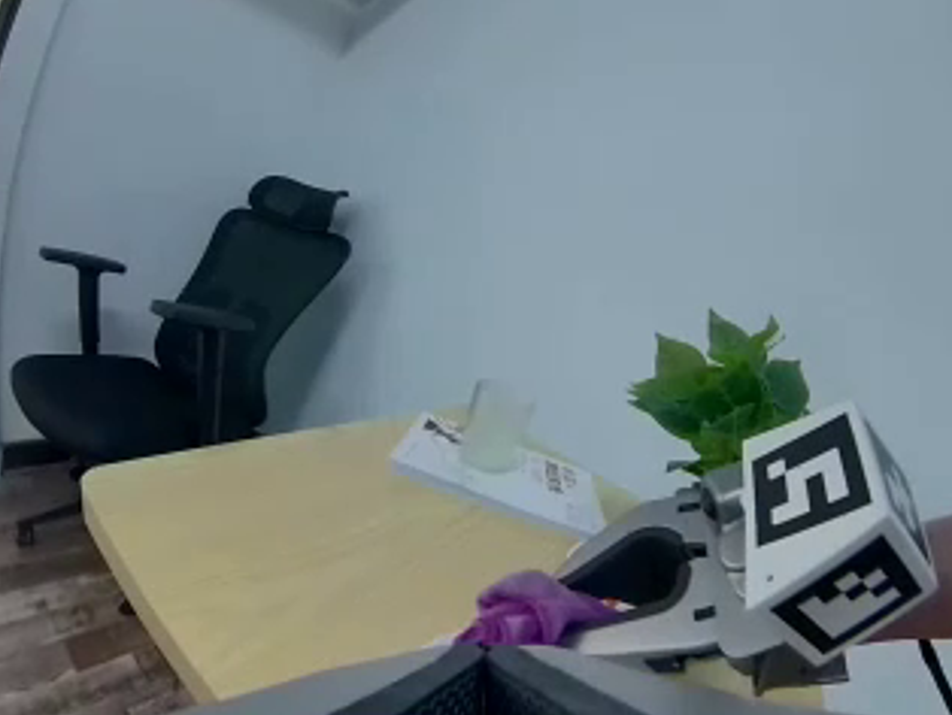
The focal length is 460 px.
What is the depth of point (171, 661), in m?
0.226
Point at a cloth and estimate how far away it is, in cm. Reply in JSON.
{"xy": [519, 613], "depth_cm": 23.8}
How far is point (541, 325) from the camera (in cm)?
110.6
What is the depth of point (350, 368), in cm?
145.6
